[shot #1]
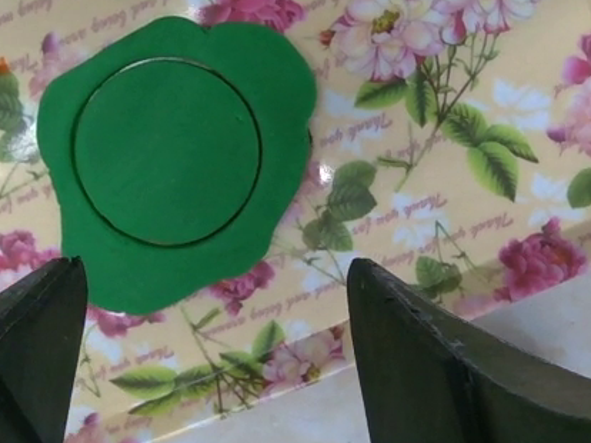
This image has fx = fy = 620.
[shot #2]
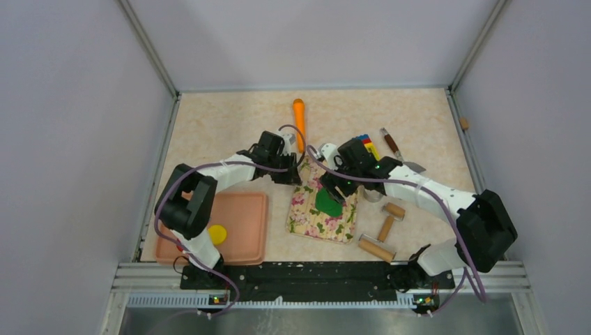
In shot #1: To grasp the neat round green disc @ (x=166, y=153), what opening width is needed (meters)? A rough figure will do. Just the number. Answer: 0.06
